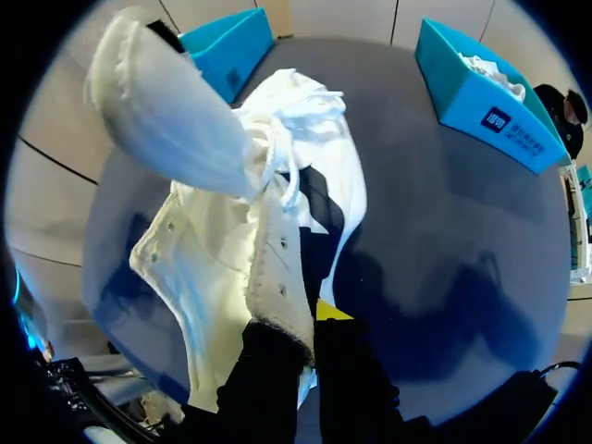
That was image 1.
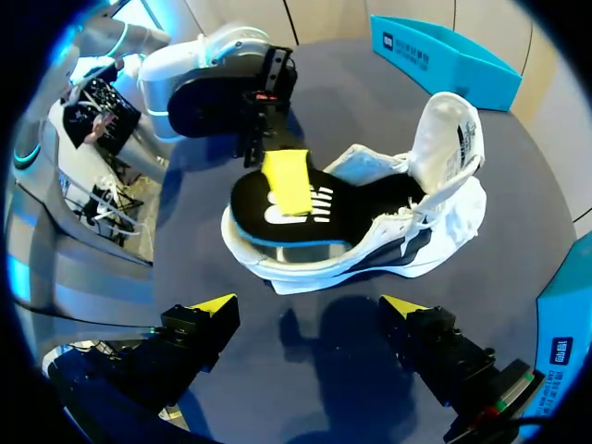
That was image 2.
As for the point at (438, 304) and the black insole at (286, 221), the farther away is the point at (438, 304).
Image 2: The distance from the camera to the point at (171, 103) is 104 mm.
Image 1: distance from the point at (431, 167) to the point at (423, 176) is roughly 26 mm
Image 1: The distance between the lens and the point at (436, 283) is 216 mm.
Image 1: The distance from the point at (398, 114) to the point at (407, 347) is 371 mm.
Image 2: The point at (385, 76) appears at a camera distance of 339 mm.
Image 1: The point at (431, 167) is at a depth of 250 mm.
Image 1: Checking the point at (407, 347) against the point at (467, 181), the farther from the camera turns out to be the point at (467, 181).
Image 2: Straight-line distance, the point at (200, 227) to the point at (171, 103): 213 mm.
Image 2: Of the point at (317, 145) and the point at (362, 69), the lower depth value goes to the point at (317, 145).
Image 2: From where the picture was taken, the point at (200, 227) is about 280 mm away.
